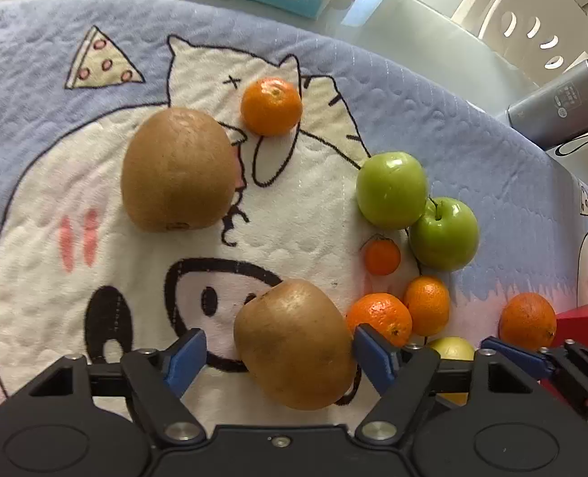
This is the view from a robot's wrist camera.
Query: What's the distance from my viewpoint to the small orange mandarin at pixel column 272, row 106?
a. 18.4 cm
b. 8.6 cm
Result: a
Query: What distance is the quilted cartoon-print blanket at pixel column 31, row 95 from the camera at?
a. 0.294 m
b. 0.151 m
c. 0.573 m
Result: b
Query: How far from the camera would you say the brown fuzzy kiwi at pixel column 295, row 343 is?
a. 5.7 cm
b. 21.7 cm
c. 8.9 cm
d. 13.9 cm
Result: d
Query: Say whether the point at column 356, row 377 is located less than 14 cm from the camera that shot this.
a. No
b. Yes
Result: a
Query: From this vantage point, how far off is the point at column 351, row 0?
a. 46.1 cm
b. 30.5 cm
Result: b
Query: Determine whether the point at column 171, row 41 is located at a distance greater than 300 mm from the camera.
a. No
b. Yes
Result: a
